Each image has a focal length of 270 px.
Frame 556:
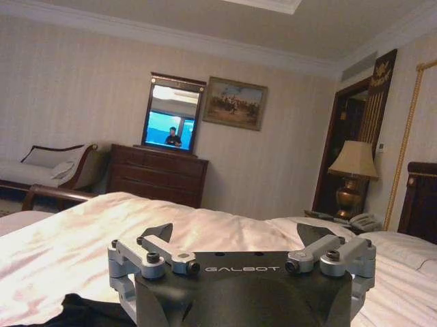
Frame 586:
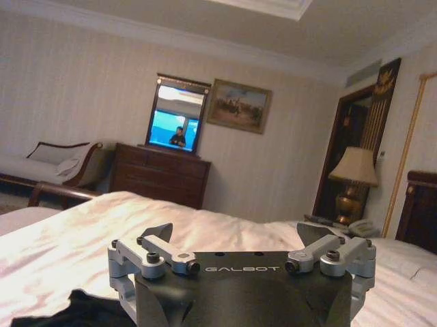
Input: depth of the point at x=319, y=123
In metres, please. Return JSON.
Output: {"estimate_m": 3.71}
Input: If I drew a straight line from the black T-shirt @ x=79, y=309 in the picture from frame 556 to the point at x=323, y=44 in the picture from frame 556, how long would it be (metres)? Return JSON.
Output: {"estimate_m": 3.51}
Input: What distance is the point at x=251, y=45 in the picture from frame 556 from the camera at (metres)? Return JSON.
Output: {"estimate_m": 3.56}
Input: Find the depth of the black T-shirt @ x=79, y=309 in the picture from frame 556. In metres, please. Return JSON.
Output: {"estimate_m": 0.51}
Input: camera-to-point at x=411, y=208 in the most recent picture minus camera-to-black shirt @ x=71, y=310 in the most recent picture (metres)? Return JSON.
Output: {"estimate_m": 1.42}
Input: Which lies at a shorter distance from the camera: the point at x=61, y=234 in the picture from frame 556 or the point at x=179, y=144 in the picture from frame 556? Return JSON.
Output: {"estimate": "point at x=61, y=234 in the picture from frame 556"}
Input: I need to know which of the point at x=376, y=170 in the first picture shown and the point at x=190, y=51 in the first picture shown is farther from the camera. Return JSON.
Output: {"estimate": "point at x=190, y=51 in the first picture shown"}
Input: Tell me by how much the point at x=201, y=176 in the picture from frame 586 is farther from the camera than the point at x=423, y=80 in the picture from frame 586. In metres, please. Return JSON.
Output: {"estimate_m": 1.04}
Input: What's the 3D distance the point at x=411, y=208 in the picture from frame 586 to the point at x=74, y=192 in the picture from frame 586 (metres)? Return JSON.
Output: {"estimate_m": 2.35}
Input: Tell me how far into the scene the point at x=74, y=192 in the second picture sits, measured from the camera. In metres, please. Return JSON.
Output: {"estimate_m": 1.76}
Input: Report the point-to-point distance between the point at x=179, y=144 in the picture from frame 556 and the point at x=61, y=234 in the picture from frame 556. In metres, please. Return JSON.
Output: {"estimate_m": 2.70}
